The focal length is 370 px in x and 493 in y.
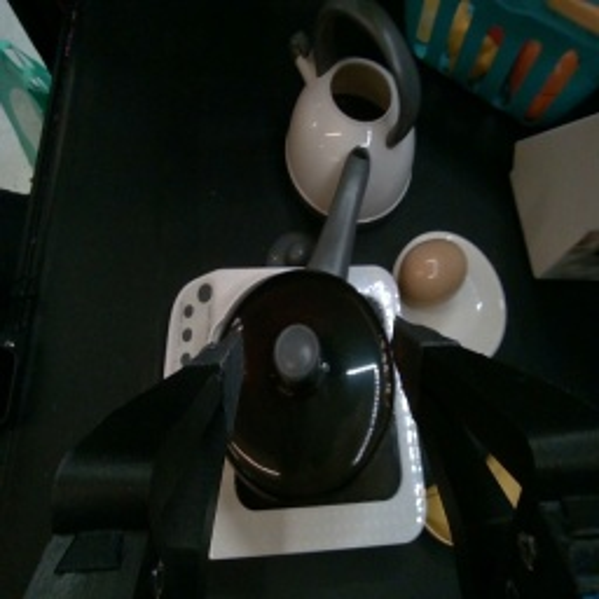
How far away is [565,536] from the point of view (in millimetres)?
66

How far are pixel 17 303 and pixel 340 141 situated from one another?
31.8 centimetres

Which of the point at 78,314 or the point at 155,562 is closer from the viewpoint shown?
the point at 155,562

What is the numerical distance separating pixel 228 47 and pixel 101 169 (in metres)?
0.19

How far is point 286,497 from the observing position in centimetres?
18.8

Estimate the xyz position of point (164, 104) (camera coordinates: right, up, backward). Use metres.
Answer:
(-0.159, 0.169, -0.425)

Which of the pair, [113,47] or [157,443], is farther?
[113,47]

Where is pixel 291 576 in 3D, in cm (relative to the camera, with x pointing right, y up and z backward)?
(-0.8, -16.3, -28.5)

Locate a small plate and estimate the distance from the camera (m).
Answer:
(480, 305), 0.341 m

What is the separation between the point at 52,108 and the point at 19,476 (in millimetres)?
292

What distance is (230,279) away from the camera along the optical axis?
11.16 inches

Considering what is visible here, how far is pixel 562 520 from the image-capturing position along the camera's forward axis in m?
0.07

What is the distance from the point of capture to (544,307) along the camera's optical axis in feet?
1.17

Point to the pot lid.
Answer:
[305,387]

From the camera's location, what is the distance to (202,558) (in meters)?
0.10

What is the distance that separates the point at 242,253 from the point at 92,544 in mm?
301

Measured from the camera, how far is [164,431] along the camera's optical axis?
0.08m

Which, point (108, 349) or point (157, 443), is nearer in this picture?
point (157, 443)

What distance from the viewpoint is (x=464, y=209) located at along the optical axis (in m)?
0.39
